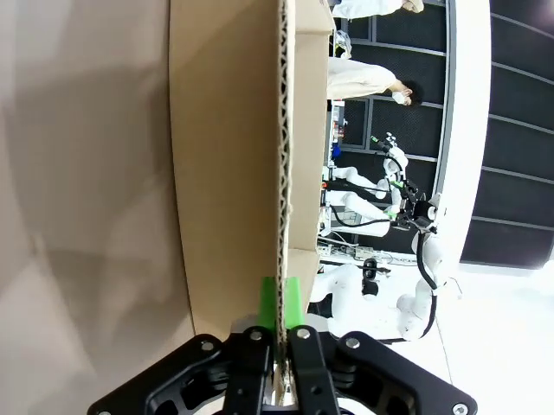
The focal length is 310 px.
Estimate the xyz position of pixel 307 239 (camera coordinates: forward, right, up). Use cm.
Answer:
(46.6, 4.7, -4.1)

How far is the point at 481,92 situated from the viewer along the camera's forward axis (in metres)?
3.695

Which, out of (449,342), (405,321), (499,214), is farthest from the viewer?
(499,214)

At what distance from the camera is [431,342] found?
3.269 m

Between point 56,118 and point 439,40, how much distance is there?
5.071 m

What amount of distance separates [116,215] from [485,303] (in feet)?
16.559

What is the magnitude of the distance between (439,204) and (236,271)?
0.780 metres

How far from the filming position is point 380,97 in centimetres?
435.1

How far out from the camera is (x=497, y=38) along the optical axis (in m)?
3.366

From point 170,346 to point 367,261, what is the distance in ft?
6.823

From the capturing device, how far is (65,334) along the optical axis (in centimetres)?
14.2

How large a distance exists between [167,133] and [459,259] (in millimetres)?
5757

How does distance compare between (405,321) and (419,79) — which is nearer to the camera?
(405,321)

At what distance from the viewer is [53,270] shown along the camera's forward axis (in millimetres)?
134

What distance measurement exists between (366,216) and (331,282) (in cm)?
125.0

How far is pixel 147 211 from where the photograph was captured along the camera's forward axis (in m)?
0.217

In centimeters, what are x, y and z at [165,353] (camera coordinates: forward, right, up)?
(25.9, -10.3, -13.1)

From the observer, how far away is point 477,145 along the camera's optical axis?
13.181ft

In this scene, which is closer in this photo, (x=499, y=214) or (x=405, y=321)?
(x=405, y=321)

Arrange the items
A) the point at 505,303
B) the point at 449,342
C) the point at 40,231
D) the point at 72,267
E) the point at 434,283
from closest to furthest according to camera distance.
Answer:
1. the point at 40,231
2. the point at 72,267
3. the point at 434,283
4. the point at 449,342
5. the point at 505,303

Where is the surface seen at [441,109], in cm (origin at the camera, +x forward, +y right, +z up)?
(413.2, 249.3, 156.1)

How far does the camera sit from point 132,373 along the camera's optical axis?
0.688 ft

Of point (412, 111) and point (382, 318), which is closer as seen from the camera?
point (382, 318)
